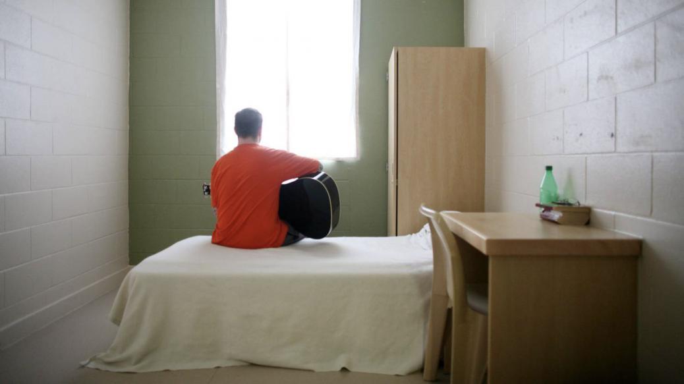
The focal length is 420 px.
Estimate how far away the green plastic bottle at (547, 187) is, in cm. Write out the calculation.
Edges: (549, 165), (549, 205)
True span: about 19.2 cm
Span in the image = 205 - 165 = 40 px
Distance = focal length * true span / span in the image = 420 * 19.2 / 40 = 201.6 cm
